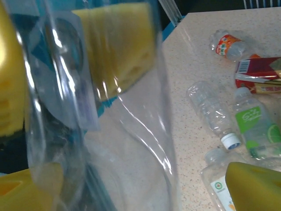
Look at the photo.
The white cap at pixel [231, 141] sits twenty-nine centimetres from the gripper's fingertips.
The red carton at pixel [259, 73] is located thirty-five centimetres from the end effector's fingertips.
